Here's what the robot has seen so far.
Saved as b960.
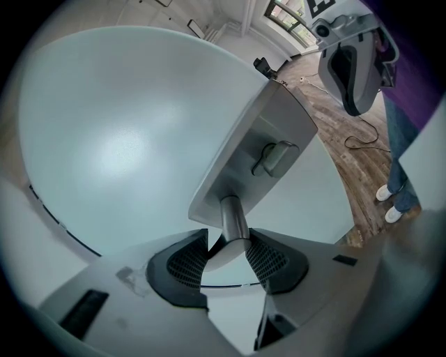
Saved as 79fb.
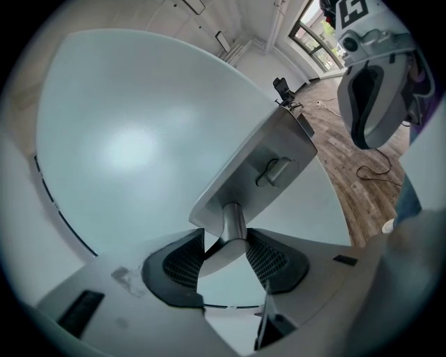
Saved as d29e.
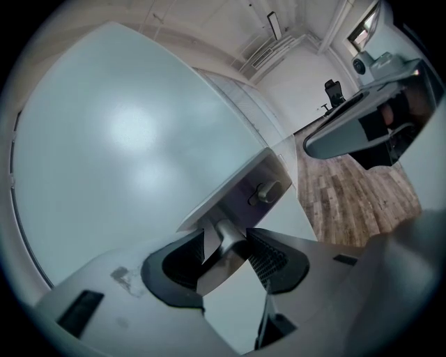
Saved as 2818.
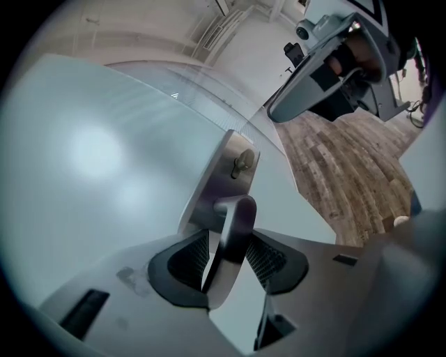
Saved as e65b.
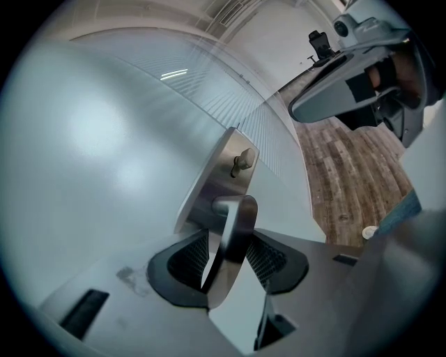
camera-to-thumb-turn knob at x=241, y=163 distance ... 13 cm
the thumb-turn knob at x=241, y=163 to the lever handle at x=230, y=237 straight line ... 8 cm
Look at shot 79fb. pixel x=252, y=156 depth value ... 10 cm
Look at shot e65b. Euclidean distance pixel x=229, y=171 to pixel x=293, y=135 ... 167 cm
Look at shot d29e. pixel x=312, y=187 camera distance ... 129 cm
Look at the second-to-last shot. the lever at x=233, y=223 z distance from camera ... 8 cm
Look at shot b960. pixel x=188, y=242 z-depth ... 6 cm
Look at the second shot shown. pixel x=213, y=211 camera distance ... 11 cm
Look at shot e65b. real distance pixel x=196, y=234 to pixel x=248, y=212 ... 5 cm
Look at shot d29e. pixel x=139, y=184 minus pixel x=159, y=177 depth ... -6 cm
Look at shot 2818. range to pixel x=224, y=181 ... 13 cm
